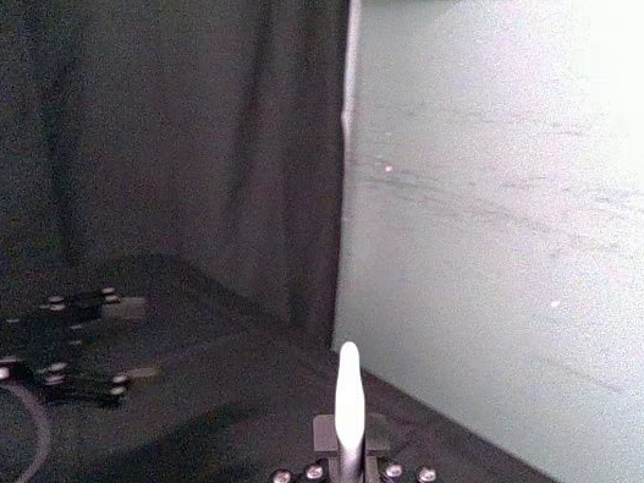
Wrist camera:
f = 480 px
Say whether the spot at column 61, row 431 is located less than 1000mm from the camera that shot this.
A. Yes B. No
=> A
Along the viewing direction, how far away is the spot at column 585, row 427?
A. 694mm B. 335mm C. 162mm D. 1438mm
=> A
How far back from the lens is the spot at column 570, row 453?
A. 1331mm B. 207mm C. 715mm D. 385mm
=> C
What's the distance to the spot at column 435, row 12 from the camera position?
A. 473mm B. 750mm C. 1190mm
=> B
